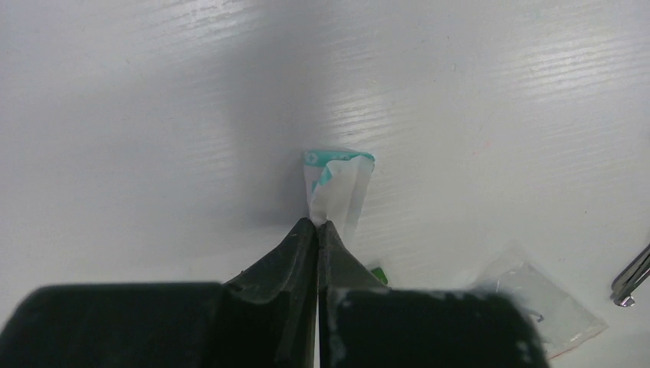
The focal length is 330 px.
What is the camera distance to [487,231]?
0.171 m

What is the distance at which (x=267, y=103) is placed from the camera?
12.3cm

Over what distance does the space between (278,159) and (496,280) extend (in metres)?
0.145

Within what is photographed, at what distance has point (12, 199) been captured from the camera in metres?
0.131

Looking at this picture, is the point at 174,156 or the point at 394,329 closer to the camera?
the point at 394,329

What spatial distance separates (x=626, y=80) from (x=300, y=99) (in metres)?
0.134

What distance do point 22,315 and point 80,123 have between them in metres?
0.112

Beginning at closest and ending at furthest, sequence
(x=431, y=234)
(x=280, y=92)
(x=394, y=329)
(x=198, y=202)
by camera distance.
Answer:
(x=394, y=329)
(x=280, y=92)
(x=198, y=202)
(x=431, y=234)

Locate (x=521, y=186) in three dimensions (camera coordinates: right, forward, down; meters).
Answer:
(0.092, 0.158, 0.000)

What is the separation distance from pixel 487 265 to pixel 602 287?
0.295 feet

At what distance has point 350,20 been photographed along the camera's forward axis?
112 mm

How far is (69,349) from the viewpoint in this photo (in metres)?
0.030

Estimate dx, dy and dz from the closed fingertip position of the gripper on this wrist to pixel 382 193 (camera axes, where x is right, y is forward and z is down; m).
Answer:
(0.028, 0.001, -0.014)

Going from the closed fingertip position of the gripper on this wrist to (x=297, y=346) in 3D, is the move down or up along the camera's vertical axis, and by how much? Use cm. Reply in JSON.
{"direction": "down", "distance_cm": 1.9}

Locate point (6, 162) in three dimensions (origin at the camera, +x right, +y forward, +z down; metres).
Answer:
(-0.121, 0.123, -0.010)

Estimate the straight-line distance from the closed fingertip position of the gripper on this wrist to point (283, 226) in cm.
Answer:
1.7

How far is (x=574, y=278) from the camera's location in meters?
0.201

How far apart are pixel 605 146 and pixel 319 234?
13.9cm

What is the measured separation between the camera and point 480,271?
18.6cm

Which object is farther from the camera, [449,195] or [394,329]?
[449,195]

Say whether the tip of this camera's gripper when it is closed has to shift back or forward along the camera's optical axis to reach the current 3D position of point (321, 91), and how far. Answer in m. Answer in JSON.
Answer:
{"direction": "back", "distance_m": 0.026}

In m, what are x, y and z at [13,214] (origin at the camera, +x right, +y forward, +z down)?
(-0.129, 0.135, 0.011)

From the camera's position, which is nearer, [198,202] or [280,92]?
[280,92]

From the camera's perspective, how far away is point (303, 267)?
0.092 metres

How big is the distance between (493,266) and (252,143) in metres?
0.147

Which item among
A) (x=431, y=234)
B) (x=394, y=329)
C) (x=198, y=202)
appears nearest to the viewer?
(x=394, y=329)

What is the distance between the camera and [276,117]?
0.127 meters
